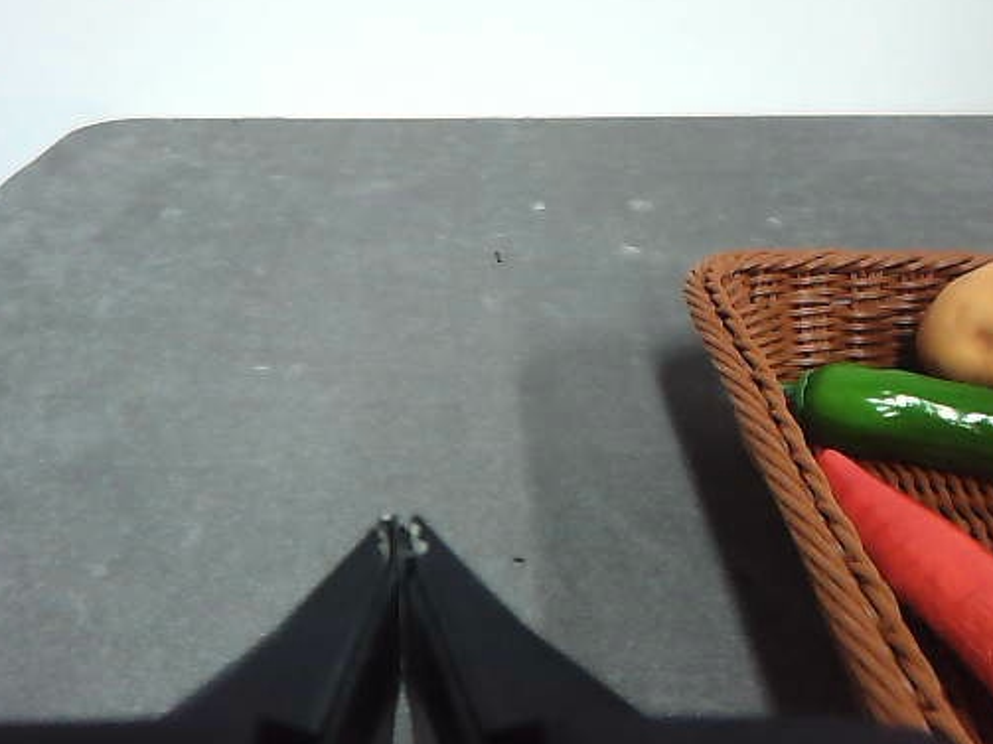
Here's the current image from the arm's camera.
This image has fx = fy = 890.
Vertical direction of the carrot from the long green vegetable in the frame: down
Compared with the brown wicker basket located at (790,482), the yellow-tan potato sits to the right in the photo.
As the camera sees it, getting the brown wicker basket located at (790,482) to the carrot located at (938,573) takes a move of 0.041 meters to the right, 0.025 meters down and 0.002 meters forward.
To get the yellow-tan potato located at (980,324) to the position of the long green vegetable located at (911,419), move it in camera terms 0.029 meters to the left, 0.033 meters down and 0.007 meters back.
